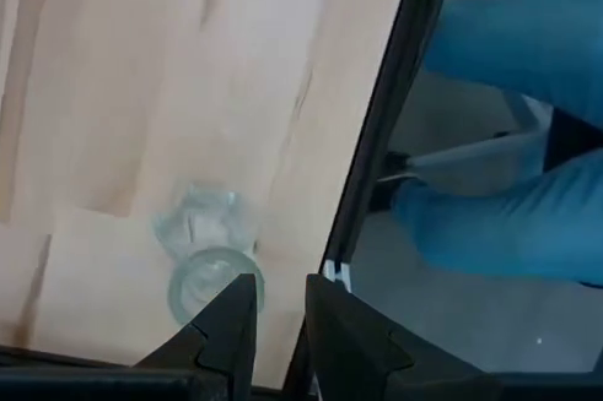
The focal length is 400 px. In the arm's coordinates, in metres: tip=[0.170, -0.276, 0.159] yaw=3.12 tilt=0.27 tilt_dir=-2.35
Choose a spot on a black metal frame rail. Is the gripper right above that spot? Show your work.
Black metal frame rail: pixel (371, 158)
Going straight down, the gripper lands at: (219, 212)
Error right in the picture ≈ 0.111 m
Error up in the picture ≈ 0.036 m
Picture right, in the arm's axes = (cos(yaw), sin(yaw)) = (cos(3.12), sin(3.12)) = (-1.000, 0.022)
Picture up, in the arm's axes = (-sin(yaw), cos(yaw)) = (-0.022, -1.000)
Move = error right · picture right + error up · picture up = 0.111 · (-1.000, 0.022) + 0.036 · (-0.022, -1.000) = (-0.112, -0.034) m
Goal = tip + move = (0.170, -0.276) + (-0.112, -0.034) = (0.058, -0.310) m
Length of the move = √((-0.112)² + (-0.034)²) = 0.117 m
Lined up (within 0.02 m)? 0.117 ≥ 0.02, so no
